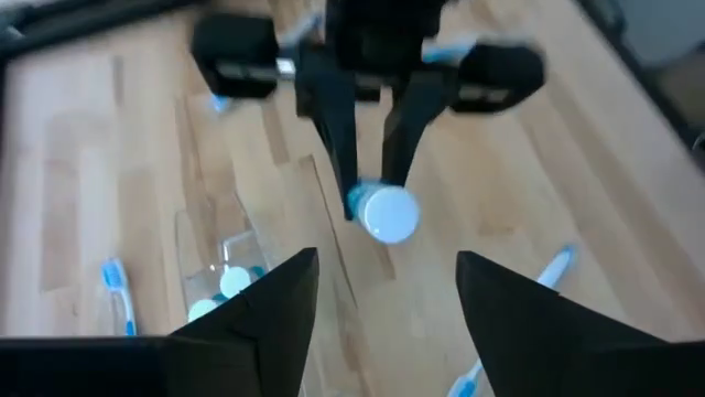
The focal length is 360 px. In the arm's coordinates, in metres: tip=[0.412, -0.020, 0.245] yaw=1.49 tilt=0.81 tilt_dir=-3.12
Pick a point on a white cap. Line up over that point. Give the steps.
White cap: pixel (388, 214)
Going straight down, the gripper lands at: (396, 336)
Offset right in the picture ≈ 0.001 m
Offset up in the picture ≈ 0.029 m
Picture right, in the arm's axes = (cos(yaw), sin(yaw)) = (cos(1.49), sin(1.49)) = (0.081, 0.997)
Picture up, in the arm's axes = (-sin(yaw), cos(yaw)) = (-0.997, 0.081)
Move = offset right × picture right + offset up × picture up = 0.001 × (0.081, 0.997) + 0.029 × (-0.997, 0.081) = (-0.029, 0.003) m
Goal = tip + move = (0.412, -0.020) + (-0.029, 0.003) = (0.383, -0.017) m
Length of the move = √((-0.029)² + 0.003²) = 0.029 m
Lined up before moving (within 0.02 m)? 0.029 ≥ 0.02, so no
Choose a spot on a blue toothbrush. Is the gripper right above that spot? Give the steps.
Blue toothbrush: pixel (111, 268)
Going straight down, the gripper lands at: (396, 336)
Offset right in the picture ≈ -0.285 m
Offset up in the picture ≈ 0.066 m
Picture right, in the arm's axes = (cos(yaw), sin(yaw)) = (cos(1.49), sin(1.49)) = (0.081, 0.997)
Picture up, in the arm's axes = (-sin(yaw), cos(yaw)) = (-0.997, 0.081)
Move = offset right × picture right + offset up × picture up = -0.285 × (0.081, 0.997) + 0.066 × (-0.997, 0.081) = (-0.089, -0.279) m
Goal = tip + move = (0.412, -0.020) + (-0.089, -0.279) = (0.323, -0.299) m
Length of the move = √((-0.089)² + (-0.279)²) = 0.293 m
Lined up (within 0.02 m)? 0.293 ≥ 0.02, so no
